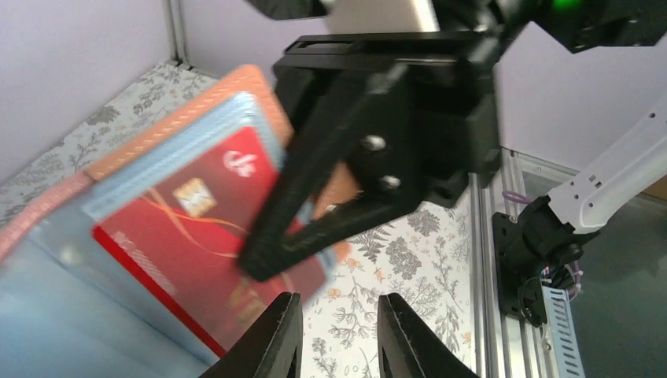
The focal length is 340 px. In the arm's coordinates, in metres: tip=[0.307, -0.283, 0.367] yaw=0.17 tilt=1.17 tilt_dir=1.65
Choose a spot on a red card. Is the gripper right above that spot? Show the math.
Red card: pixel (172, 235)
Spot straight below the gripper: below the image
Error right in the image ~ -0.052 m
Error up in the image ~ 0.020 m
Image right, in the arm's axes = (cos(yaw), sin(yaw)) = (cos(0.17), sin(0.17)) = (0.986, 0.169)
Image up, in the arm's axes = (-sin(yaw), cos(yaw)) = (-0.169, 0.986)
Move = error right * image right + error up * image up = -0.052 * (0.986, 0.169) + 0.020 * (-0.169, 0.986) = (-0.055, 0.011) m
Goal = tip + move = (0.307, -0.283) + (-0.055, 0.011) = (0.252, -0.272) m
Distance to move = sqrt((-0.055)**2 + 0.011**2) = 0.056 m
Lined up (within 0.02 m)? 0.056 >= 0.02, so no
